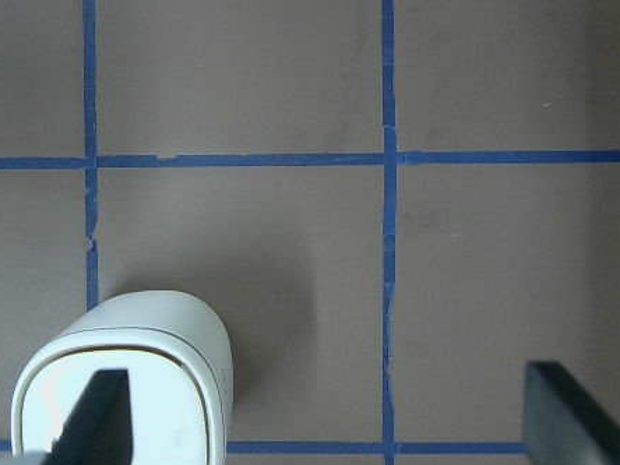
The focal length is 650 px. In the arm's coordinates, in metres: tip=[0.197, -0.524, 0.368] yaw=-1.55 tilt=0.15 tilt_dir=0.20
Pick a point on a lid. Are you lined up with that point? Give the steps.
Lid: pixel (165, 395)
Spot straight below the gripper: (304, 230)
Gap right in the image ≈ -0.089 m
Gap up in the image ≈ -0.085 m
Image right, in the arm's axes = (cos(yaw), sin(yaw)) = (cos(-1.55), sin(-1.55)) = (0.021, -1.000)
Image up, in the arm's axes = (-sin(yaw), cos(yaw)) = (1.000, 0.021)
Move = gap right × image right + gap up × image up = -0.089 × (0.021, -1.000) + (-0.085) × (1.000, 0.021) = (-0.087, 0.087) m
New position = tip + move = (0.197, -0.524) + (-0.087, 0.087) = (0.110, -0.437) m
Distance to move = √((-0.087)² + 0.087²) = 0.123 m
Lined up (within 0.02 m)? 0.123 ≥ 0.02, so no
